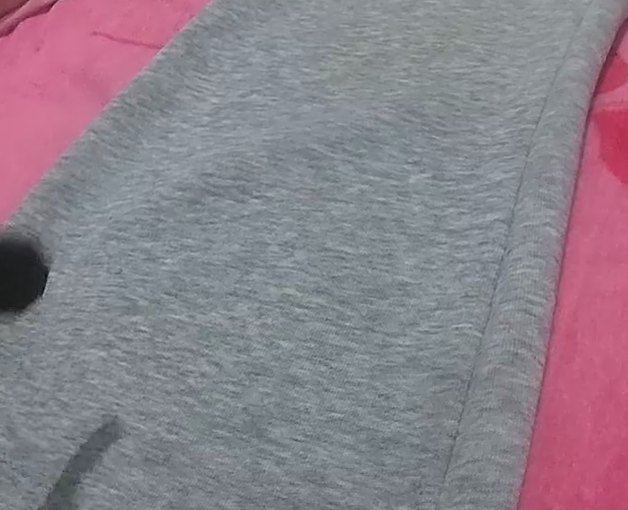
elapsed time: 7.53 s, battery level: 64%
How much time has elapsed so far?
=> 7.53 s
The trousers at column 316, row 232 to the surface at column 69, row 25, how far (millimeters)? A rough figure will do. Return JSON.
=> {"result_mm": 261}
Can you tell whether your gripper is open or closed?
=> No, it isn't clear from this view
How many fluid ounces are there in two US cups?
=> 16 fluid ounces
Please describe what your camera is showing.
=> A piece of heathered grey fabric with a long seam along its right side lies on a bright pink surface, with a dark rounded shape at the left edge and a dark streak near the bottom left.
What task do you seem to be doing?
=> Possibly handling or folding a grey garment, though the photo alone doesn't make it certain.
